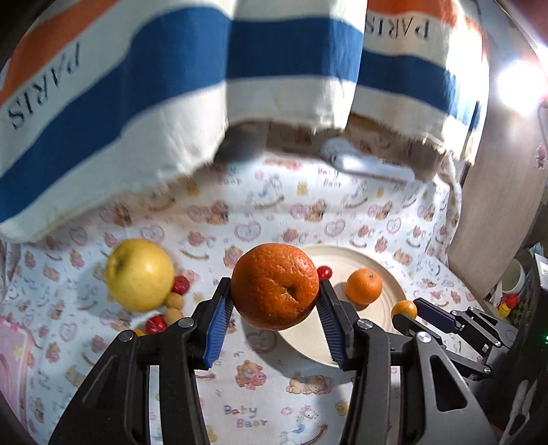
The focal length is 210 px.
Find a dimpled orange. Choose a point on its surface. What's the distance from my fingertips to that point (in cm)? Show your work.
Where the fingertips would meet: at (272, 283), depth ≈ 13.1 cm
Dimpled orange: at (274, 283), depth ≈ 9.8 cm
Forward = object depth − fingertip depth = 9.8 − 13.1 = -3.3 cm
Right of the fingertips ≈ 0.1 cm
Down from the fingertips ≈ -0.9 cm
Distance = √(forward² + right² + down²) = √((-3.3)² + 0.1² + (-0.9)²) = 3.4 cm
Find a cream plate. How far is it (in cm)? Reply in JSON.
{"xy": [307, 337], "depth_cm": 21.0}
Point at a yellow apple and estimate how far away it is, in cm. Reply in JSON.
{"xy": [139, 274], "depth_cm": 17.4}
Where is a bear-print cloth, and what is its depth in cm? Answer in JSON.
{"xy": [261, 391], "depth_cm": 15.8}
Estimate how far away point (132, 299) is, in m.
0.171
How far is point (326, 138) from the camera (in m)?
0.337
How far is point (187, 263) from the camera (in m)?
0.276
